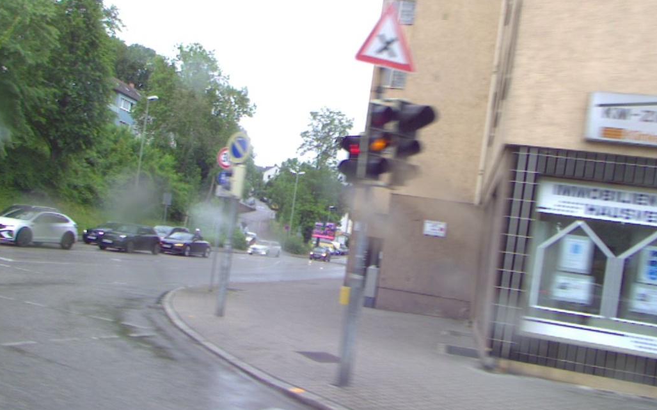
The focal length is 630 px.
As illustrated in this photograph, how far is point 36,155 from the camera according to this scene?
140 ft

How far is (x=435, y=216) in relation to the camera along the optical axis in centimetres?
1880

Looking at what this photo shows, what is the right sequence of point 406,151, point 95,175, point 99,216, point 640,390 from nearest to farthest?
point 406,151
point 640,390
point 99,216
point 95,175

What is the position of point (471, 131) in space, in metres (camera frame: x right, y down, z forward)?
(4.11, -2.04, 18.82)

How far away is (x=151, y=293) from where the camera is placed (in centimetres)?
1620

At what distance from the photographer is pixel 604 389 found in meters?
9.05

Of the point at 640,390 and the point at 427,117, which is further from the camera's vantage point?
the point at 640,390

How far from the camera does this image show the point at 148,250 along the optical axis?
3193 centimetres

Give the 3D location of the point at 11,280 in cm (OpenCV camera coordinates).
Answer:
(-719, 165, 1383)

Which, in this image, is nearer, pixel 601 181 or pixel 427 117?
pixel 427 117

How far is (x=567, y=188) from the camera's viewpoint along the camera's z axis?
9525mm

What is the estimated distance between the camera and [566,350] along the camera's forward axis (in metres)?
9.21

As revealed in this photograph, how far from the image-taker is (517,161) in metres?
9.45

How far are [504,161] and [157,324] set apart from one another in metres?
6.22

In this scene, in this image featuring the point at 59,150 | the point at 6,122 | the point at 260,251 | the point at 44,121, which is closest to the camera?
the point at 6,122

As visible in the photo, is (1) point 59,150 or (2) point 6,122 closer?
(2) point 6,122

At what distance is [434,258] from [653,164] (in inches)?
391

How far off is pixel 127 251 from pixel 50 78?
16.6 m

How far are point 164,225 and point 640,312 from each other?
45.8 m

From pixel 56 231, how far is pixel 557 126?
2166 cm

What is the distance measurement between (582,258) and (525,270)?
85 centimetres

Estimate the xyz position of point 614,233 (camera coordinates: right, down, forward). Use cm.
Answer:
(678, 68, 1544)

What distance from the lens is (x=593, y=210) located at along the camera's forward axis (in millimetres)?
9420
